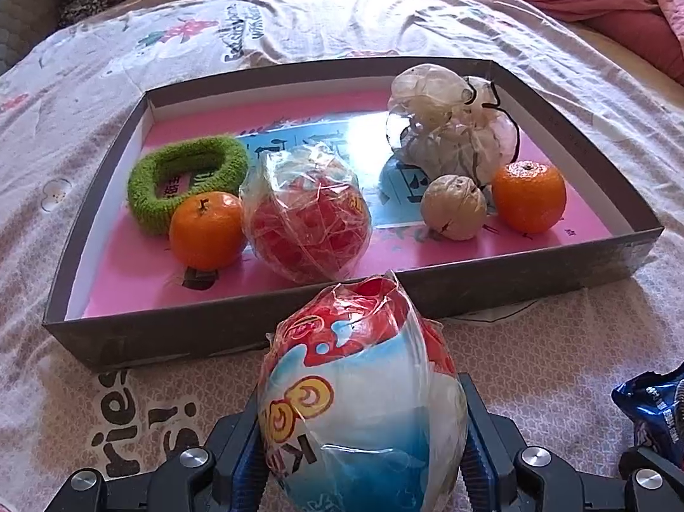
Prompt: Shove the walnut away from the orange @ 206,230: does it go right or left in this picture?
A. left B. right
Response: B

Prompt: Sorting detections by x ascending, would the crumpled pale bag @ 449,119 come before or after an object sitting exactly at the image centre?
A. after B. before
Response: A

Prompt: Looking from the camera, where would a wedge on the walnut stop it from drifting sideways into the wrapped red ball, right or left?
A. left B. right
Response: A

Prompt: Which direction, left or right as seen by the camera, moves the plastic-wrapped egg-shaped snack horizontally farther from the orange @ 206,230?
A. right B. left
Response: A

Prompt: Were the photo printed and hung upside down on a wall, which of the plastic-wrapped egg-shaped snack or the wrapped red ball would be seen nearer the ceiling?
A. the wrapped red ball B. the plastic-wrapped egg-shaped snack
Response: B

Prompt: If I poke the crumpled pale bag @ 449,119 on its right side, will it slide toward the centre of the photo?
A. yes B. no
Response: A

